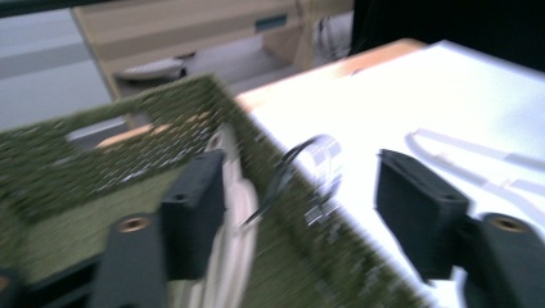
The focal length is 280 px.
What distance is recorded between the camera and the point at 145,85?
5.797 feet

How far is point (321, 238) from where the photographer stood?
9.06 inches

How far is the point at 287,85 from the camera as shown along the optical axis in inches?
23.36

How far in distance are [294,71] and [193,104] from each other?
5.360 ft

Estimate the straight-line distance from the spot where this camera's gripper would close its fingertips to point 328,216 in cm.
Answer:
10.6

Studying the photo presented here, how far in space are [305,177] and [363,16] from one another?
151.2cm

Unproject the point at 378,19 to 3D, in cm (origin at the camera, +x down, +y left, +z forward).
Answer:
(-68.5, -53.8, 141.1)

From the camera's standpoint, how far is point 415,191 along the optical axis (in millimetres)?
75

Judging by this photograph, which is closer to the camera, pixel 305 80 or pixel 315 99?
pixel 315 99

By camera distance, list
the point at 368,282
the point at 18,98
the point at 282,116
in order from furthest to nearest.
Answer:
the point at 18,98 > the point at 282,116 > the point at 368,282

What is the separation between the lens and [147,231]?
6.8 centimetres

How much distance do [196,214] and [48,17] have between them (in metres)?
1.35

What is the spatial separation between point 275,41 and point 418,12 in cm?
104.1

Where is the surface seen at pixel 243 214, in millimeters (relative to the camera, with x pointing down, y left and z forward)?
(45, 22, 205)

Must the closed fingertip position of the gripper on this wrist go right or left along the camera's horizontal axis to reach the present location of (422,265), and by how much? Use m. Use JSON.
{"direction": "right", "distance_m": 0.031}

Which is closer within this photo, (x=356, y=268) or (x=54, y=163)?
(x=356, y=268)

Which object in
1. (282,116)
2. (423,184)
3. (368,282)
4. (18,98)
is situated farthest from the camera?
(18,98)

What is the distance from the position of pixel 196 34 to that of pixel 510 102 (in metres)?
1.30

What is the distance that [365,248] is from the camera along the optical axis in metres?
0.18

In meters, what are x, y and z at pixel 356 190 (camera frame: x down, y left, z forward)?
(0.046, -0.106, 0.353)

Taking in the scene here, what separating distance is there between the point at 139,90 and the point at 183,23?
61.4cm

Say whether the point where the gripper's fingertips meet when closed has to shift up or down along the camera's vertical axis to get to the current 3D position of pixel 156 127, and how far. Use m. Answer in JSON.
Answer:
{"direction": "up", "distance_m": 0.040}

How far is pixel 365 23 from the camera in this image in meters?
1.45

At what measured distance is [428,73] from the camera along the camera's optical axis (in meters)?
0.57

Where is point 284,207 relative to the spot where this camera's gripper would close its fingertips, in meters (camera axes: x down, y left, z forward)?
(0.046, -0.002, 0.166)

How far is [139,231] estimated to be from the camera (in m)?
0.07

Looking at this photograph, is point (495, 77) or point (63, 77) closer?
point (495, 77)
